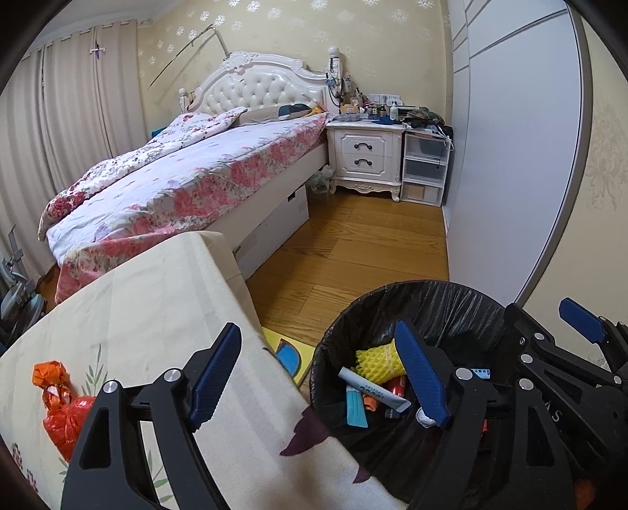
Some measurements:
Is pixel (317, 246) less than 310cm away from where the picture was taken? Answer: yes
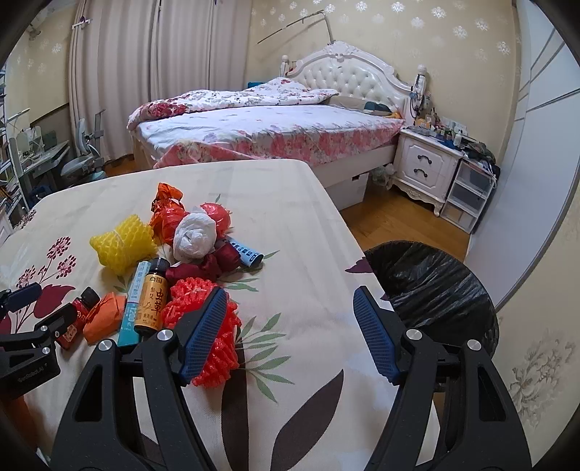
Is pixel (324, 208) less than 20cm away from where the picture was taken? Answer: no
